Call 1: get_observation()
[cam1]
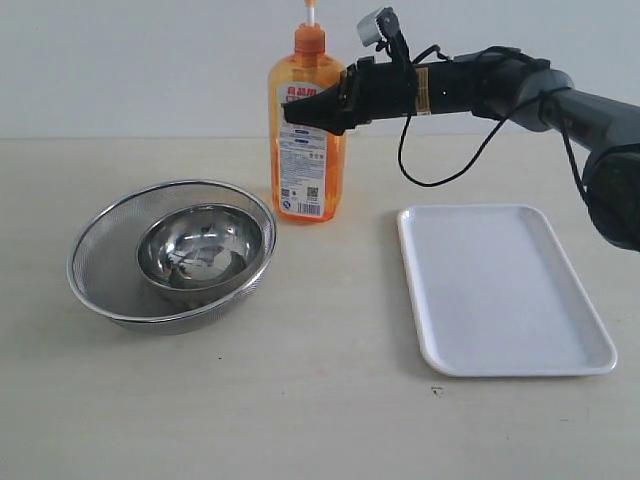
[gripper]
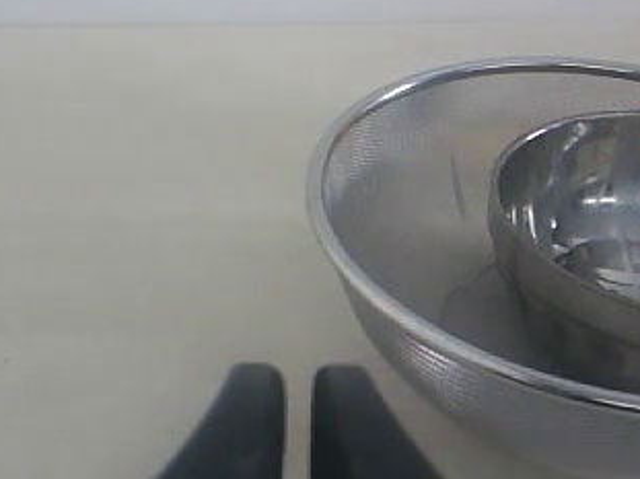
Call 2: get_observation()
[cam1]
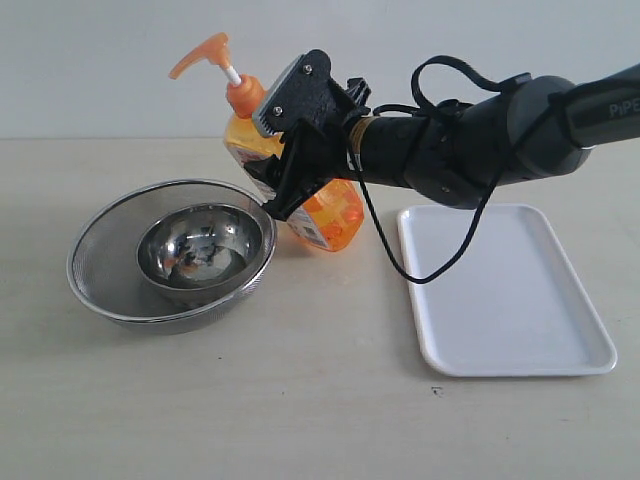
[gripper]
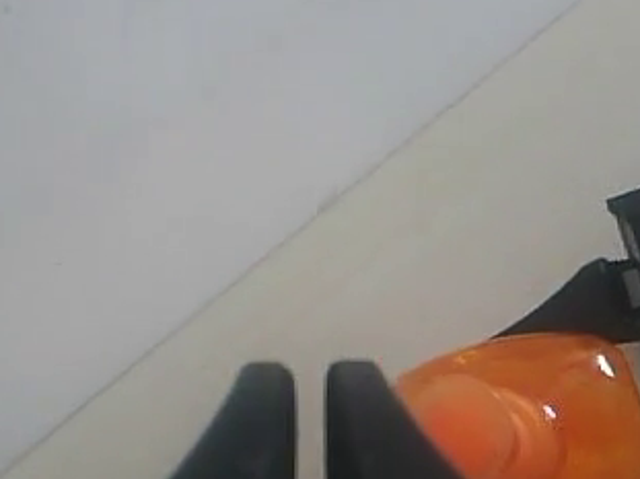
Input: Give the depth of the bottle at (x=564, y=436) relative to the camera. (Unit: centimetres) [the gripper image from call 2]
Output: 33.4 centimetres, roughly.
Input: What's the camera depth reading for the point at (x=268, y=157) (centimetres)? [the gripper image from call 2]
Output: That's 64.8 centimetres.
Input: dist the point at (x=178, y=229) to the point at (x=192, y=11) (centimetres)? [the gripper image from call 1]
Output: Somewhere around 23.2 centimetres.
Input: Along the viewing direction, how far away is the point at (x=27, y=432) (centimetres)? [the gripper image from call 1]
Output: I'd estimate 36.5 centimetres.
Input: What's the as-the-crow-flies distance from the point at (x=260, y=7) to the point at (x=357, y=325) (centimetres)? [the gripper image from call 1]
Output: Best guess: 30.9 centimetres.
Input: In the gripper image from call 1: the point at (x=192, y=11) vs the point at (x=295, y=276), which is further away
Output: The point at (x=192, y=11) is further.
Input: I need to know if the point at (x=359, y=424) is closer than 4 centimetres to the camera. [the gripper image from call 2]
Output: No.
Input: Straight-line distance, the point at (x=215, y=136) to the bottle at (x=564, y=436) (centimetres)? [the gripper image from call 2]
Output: Around 33.0 centimetres, point to point.
